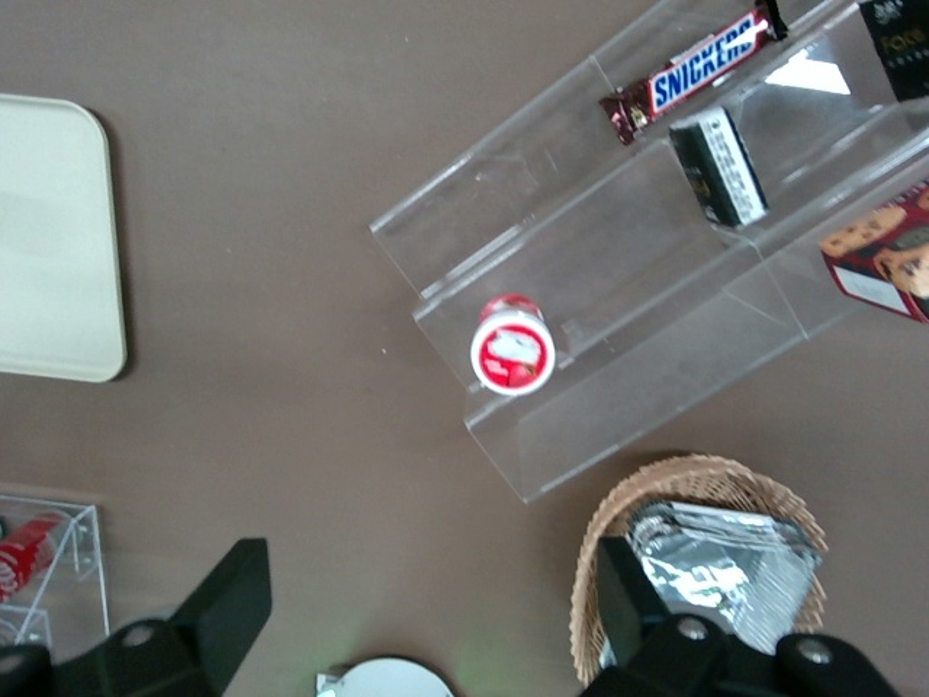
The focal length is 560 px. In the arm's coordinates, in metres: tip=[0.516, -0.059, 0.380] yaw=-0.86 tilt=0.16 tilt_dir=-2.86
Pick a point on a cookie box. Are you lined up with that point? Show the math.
Cookie box: pixel (876, 257)
Where the gripper would land: (479, 340)
Gap right in the image ≈ 0.221 m
Gap up in the image ≈ 0.053 m
Image right, in the arm's axes = (cos(yaw), sin(yaw)) = (cos(-0.86), sin(-0.86)) = (0.652, -0.758)
Image up, in the arm's axes = (-sin(yaw), cos(yaw)) = (0.758, 0.652)
Move = gap right * image right + gap up * image up = 0.221 * (0.652, -0.758) + 0.053 * (0.758, 0.652) = (0.184, -0.133) m
Goal = tip + move = (0.516, -0.059) + (0.184, -0.133) = (0.700, -0.192) m
Length of the move = sqrt(0.184^2 + (-0.133)^2) = 0.227 m
Lined up (within 0.02 m)? 0.227 >= 0.02, so no
